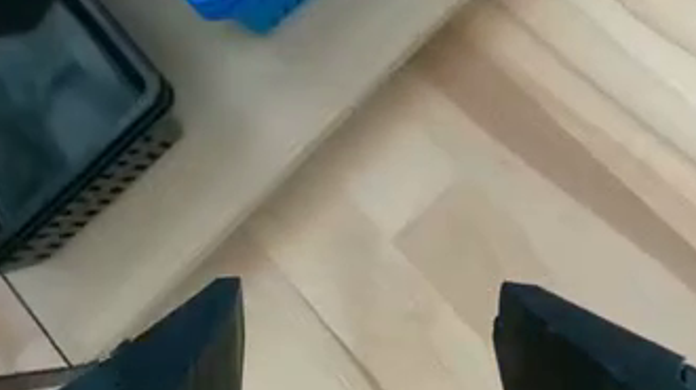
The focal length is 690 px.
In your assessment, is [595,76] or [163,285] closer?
[163,285]

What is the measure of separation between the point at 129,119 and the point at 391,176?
0.438 ft

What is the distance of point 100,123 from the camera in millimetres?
295

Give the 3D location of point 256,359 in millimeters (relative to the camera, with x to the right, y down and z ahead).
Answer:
(-43, 76, 316)

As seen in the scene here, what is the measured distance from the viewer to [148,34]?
0.310m

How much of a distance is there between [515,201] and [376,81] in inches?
3.33

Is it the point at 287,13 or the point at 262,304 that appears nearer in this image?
the point at 287,13

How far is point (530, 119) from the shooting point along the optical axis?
319 mm

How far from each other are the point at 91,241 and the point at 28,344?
0.086 meters

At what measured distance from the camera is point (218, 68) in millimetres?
299

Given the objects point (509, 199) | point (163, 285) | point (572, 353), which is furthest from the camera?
point (509, 199)

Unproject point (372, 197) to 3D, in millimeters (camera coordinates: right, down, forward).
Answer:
(11, 1, 323)

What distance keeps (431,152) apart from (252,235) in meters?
0.094

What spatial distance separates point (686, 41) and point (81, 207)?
272mm

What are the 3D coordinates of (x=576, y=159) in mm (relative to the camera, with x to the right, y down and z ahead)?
(102, -16, 312)

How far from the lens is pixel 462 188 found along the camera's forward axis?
31.7 centimetres

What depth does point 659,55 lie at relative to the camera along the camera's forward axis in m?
0.315

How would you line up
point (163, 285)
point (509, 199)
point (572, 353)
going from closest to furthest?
point (572, 353) → point (163, 285) → point (509, 199)

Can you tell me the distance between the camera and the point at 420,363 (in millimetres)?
305

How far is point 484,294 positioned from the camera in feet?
1.006

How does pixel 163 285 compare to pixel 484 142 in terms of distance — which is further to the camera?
pixel 484 142

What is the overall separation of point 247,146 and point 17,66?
4.63 inches

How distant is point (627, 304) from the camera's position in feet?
0.973
